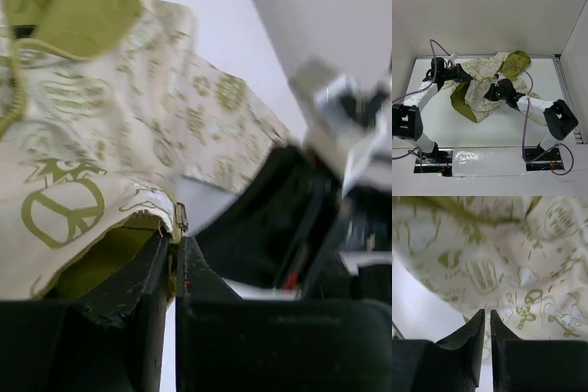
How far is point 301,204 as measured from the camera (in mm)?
242

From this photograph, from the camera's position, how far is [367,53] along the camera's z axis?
2.256 feet

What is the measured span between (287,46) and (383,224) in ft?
1.894

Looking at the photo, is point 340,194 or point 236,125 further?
point 236,125

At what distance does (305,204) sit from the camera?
24.2cm

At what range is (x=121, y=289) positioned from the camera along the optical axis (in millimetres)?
89

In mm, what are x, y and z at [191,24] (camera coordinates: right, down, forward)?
(-7, -216, 467)

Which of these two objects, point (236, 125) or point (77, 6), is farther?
point (236, 125)

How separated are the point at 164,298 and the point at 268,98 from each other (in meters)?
0.599

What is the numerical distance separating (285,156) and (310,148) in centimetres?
1.8

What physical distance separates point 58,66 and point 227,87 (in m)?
0.289

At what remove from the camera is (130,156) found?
15.08 inches

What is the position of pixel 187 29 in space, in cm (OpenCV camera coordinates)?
(-1.0, -20.6, 46.3)

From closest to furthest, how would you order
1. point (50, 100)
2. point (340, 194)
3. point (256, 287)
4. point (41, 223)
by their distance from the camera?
point (41, 223)
point (340, 194)
point (256, 287)
point (50, 100)

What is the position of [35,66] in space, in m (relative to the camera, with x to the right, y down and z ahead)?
(-0.144, -0.116, 0.329)

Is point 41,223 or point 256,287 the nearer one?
point 41,223

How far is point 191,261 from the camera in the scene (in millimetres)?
111

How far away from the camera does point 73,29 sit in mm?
359

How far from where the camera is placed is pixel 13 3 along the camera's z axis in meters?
0.330

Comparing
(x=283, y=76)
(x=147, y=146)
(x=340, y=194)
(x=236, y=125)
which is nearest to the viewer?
(x=340, y=194)

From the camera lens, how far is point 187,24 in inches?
18.22

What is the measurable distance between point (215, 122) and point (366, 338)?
1.708ft
